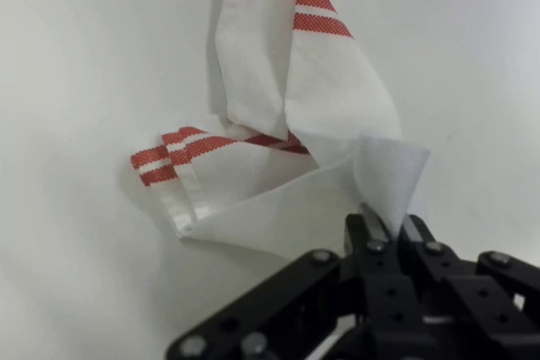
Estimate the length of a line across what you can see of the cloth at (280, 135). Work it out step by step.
True size ≈ 17.9 cm
Edge pixels: (165, 211), (375, 73)
Size in pixels = √((375 − 165)² + (211 − 73)²) = 251 px
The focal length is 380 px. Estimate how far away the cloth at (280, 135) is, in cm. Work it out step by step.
Distance from the camera = focal length × true size / size in pixels = 380 × 17.9 / 251 = 27.1 cm
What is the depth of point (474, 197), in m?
0.39
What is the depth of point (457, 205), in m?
0.38
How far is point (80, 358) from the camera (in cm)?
30.7
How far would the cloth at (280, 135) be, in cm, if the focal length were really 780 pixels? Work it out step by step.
Distance from the camera = focal length × true size / size in pixels = 780 × 17.9 / 251 = 55.6 cm
